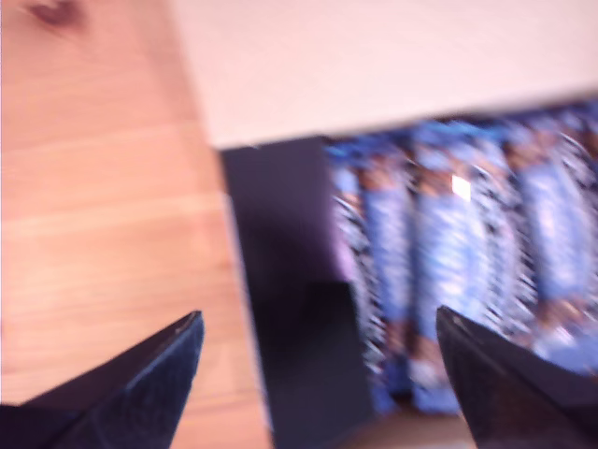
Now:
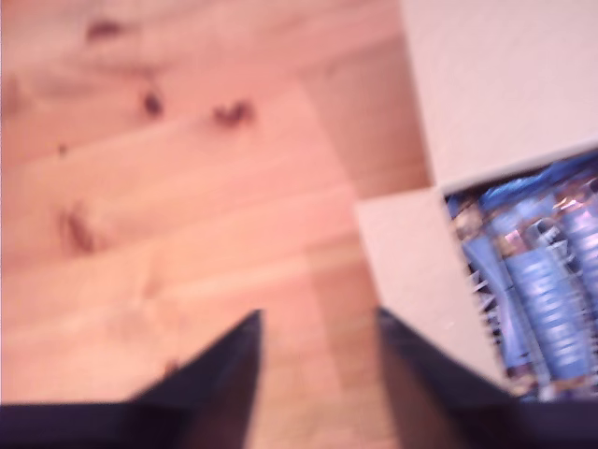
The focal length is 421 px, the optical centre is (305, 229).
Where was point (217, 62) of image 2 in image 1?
out of view
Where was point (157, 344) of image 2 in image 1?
out of view
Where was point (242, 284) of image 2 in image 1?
[59, 229]
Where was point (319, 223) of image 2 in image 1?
[154, 166]
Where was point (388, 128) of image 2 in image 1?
hidden
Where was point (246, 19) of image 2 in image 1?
out of view
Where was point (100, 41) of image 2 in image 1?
out of view
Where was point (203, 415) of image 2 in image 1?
on the gripper
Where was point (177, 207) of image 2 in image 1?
out of view
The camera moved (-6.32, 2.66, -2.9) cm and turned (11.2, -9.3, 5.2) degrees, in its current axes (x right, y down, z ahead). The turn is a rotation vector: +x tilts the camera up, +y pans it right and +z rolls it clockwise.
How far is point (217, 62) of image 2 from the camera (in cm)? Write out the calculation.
Match in image 1: out of view, so can't triangulate
Estimated depth ≈ 35.6 cm
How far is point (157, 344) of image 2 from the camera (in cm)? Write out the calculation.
Match in image 1: out of view, so can't triangulate
Estimated depth ≈ 32.6 cm
